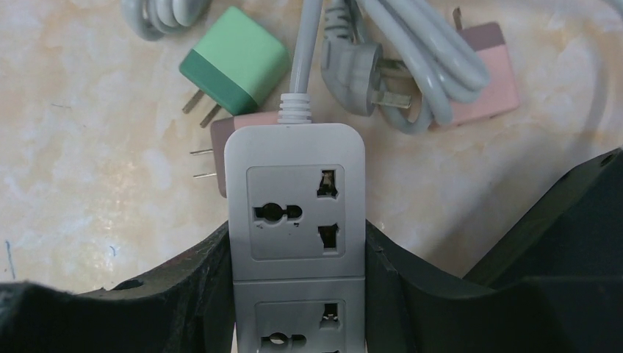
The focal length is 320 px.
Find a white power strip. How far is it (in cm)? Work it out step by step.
Location: (294, 165)
Endpoints: (230, 238), (364, 238)
Span in the image = 364 − 230 = 134 px
Physical span ≈ 4.8 cm
Depth = focal length × physical span / span in the image = 320 × 4.8 / 134 = 11.5 cm
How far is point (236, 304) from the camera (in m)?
0.115
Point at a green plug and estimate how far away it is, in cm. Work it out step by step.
Location: (234, 65)
Endpoints: (195, 46), (263, 102)
Span in the image = √((263 − 195)² + (102 − 46)²) = 88 px
Physical span ≈ 4.4 cm
Depth = focal length × physical span / span in the image = 320 × 4.4 / 88 = 16.0 cm
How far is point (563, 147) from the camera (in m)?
0.178
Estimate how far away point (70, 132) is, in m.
0.194
